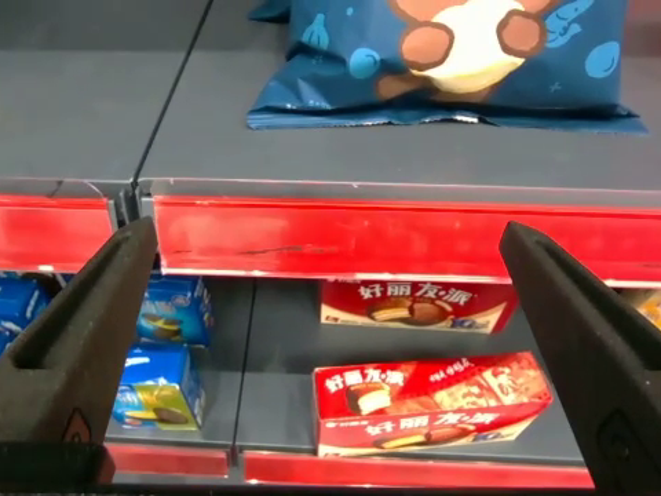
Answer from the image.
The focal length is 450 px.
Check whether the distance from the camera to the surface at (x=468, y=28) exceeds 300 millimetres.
no
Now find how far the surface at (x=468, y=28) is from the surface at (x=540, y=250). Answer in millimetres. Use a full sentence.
A straight line from the surface at (x=540, y=250) to the surface at (x=468, y=28) would be 143 millimetres long.
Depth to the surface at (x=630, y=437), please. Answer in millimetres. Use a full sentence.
From where the picture was taken, the surface at (x=630, y=437) is about 78 millimetres away.
